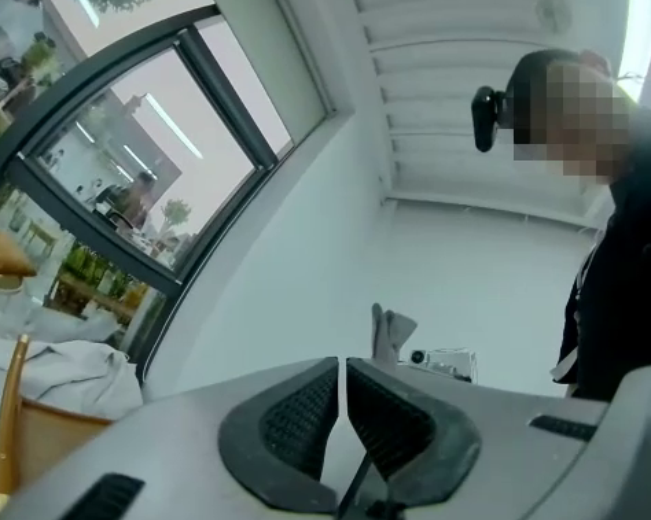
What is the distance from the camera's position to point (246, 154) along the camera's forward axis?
1022 millimetres

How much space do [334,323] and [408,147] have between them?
1671 millimetres

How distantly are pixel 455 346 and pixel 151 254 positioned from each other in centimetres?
180.9

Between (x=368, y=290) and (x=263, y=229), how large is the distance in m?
1.07

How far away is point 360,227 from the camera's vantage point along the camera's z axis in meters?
1.68

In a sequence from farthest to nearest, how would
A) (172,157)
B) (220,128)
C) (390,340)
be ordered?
(220,128), (172,157), (390,340)

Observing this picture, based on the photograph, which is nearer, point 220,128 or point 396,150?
point 220,128

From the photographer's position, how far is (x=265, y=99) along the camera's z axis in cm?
97.3

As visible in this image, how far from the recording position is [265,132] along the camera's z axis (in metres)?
1.05

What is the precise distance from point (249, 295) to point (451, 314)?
4.403 ft

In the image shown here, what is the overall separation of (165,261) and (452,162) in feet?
7.22

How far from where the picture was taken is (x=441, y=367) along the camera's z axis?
0.739 feet

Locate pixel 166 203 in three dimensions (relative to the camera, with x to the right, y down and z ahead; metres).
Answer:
(-0.692, -0.242, 0.774)

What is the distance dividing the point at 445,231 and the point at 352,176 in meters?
0.99

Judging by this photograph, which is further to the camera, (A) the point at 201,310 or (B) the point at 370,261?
(B) the point at 370,261

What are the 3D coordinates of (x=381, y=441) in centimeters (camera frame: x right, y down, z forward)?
(2.4, 8.4, 7.5)

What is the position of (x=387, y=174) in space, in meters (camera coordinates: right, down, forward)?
(0.587, -0.815, 1.836)

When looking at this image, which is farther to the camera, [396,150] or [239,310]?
[396,150]

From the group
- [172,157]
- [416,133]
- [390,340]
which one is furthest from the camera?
[416,133]

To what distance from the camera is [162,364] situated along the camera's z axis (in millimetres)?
693

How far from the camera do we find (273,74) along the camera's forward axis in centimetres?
91.1

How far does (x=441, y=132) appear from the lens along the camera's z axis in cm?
141.4

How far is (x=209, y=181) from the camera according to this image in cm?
91.0
